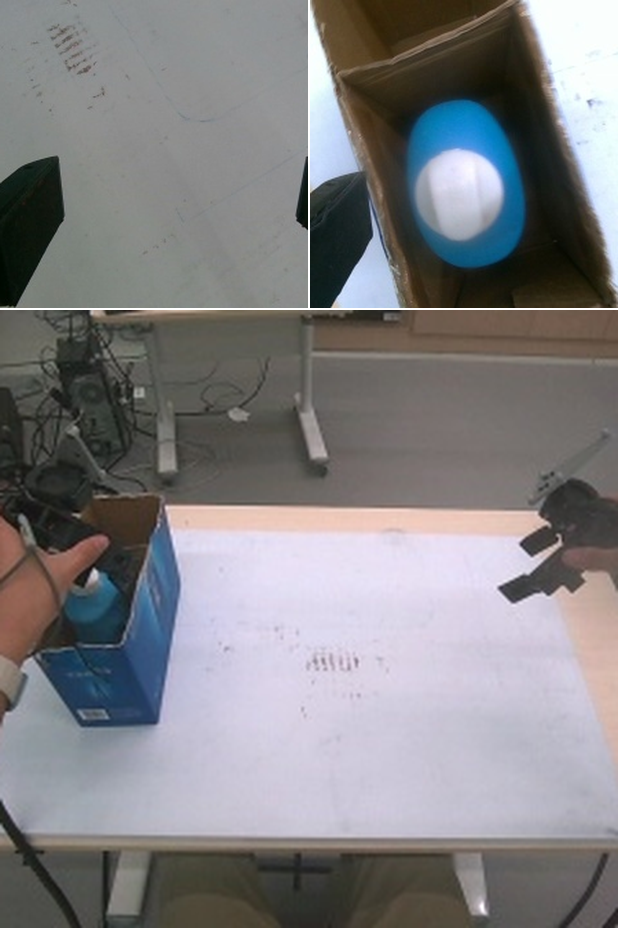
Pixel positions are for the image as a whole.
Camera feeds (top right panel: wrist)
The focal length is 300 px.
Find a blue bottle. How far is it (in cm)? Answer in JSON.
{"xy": [466, 191], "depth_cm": 11.1}
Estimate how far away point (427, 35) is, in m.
0.313
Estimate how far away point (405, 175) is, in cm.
19.7
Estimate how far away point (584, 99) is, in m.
0.299
